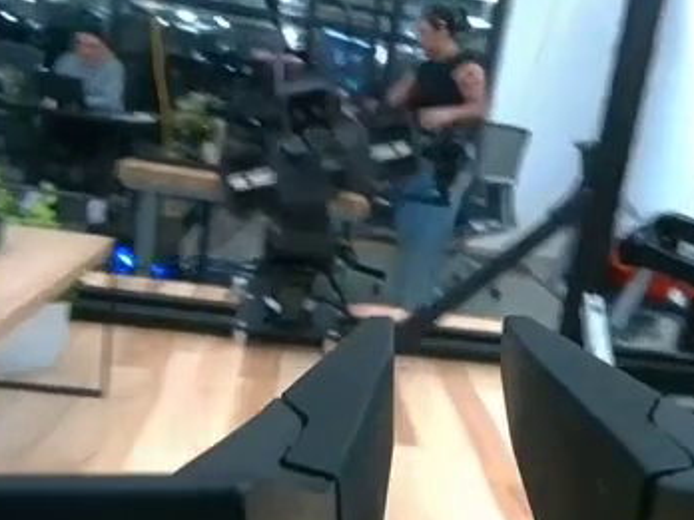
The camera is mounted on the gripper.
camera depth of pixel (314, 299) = 80.9cm.
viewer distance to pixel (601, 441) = 6.7cm.
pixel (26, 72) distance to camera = 404.0cm.
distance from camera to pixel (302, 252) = 75.6cm.
